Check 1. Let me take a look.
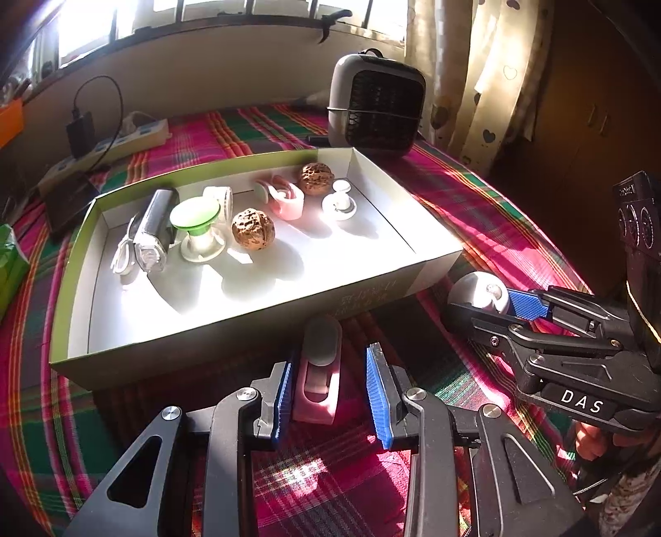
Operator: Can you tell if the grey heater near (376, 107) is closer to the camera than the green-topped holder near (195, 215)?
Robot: no
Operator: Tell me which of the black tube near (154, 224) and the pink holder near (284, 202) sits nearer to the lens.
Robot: the black tube
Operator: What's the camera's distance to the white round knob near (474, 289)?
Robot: It's 13.7 centimetres away.
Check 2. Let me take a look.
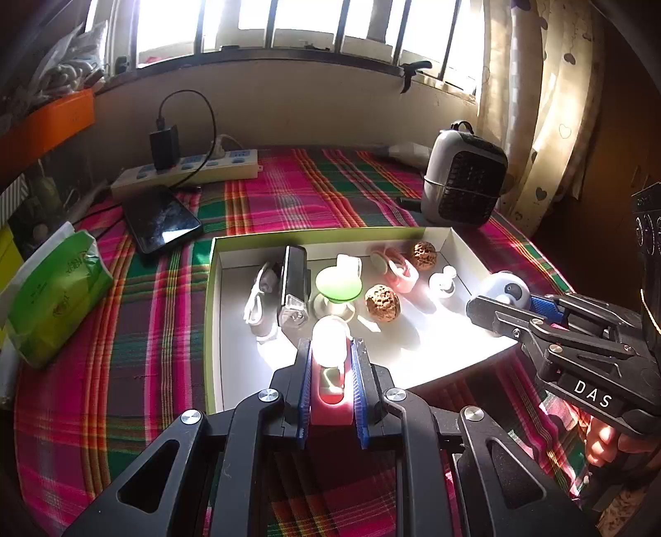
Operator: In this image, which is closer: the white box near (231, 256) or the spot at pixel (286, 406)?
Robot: The spot at pixel (286, 406) is nearer.
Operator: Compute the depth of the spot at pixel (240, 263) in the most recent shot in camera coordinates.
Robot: I'd estimate 21.8 centimetres.
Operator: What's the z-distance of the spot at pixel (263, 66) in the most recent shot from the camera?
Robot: Depth: 34.3 centimetres.
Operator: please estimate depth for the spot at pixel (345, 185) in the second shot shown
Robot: Close to 37.2 centimetres.
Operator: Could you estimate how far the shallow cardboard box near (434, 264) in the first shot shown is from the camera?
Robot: About 14.0 centimetres.
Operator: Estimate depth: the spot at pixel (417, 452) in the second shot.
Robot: 5.2 centimetres or so.
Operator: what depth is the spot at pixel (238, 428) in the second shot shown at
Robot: 6.0 centimetres.
